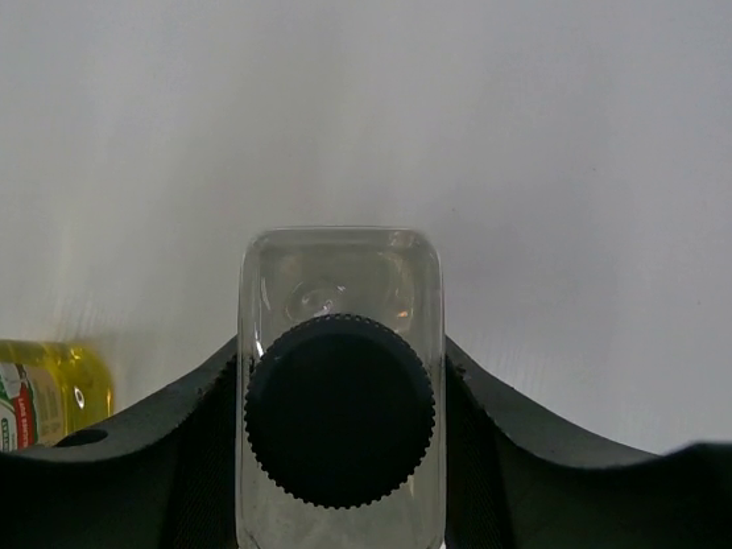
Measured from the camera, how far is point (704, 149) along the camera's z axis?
278 mm

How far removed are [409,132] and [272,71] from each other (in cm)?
8.4

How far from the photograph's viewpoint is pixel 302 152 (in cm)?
28.1

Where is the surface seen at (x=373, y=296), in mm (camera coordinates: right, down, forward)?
(2, 5, 117)

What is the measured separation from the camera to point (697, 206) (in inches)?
10.85

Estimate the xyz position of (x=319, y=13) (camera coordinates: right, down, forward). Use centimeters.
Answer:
(-2.6, -14.7, 28.8)

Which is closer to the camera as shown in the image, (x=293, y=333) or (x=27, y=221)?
(x=293, y=333)

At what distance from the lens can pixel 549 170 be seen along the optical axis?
0.279 m

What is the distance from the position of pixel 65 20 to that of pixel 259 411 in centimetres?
30.3

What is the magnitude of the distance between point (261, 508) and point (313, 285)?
0.163 feet

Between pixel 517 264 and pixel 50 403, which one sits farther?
pixel 517 264

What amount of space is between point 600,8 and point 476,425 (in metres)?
0.282

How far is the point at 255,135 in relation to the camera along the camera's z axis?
0.283 m

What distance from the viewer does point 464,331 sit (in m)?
0.272

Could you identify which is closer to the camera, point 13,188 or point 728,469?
point 728,469

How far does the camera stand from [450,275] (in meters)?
0.275

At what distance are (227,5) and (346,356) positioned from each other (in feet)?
0.879

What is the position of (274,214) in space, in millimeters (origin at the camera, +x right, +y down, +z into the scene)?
(-49, -32, 279)

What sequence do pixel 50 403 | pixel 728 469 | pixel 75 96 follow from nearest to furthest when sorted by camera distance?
pixel 728 469
pixel 50 403
pixel 75 96

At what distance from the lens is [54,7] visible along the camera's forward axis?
0.956 feet

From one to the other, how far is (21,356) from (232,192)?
12.7 centimetres

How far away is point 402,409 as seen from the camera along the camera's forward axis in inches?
3.70

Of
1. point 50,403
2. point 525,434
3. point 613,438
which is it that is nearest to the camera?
point 525,434
